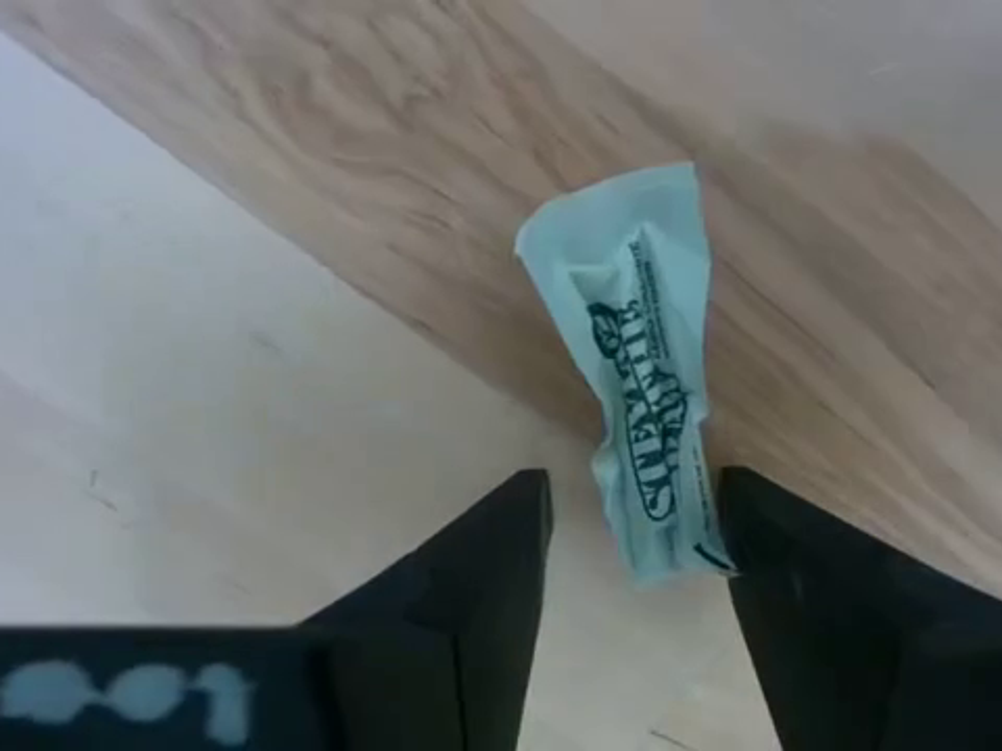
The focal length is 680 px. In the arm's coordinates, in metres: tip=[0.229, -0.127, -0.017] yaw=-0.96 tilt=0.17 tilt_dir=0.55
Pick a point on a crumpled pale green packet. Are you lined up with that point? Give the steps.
Crumpled pale green packet: at (648, 366)
Going straight down, the gripper lands at: (635, 501)
Gap right in the image ≈ 0.001 m
Gap up in the image ≈ 0.024 m
Image right, in the arm's axes = (cos(yaw), sin(yaw)) = (cos(-0.96), sin(-0.96)) = (0.574, -0.819)
Image up, in the arm's axes = (-sin(yaw), cos(yaw)) = (0.819, 0.574)
Move = gap right · image right + gap up · image up = 0.001 · (0.574, -0.819) + 0.024 · (0.819, 0.574) = (0.020, 0.013) m
Target = tip + move = (0.229, -0.127) + (0.020, 0.013) = (0.249, -0.114) m
Distance to move = √(0.020² + 0.013²) = 0.024 m
Lined up (within 0.02 m)? 0.024 ≥ 0.02, so no
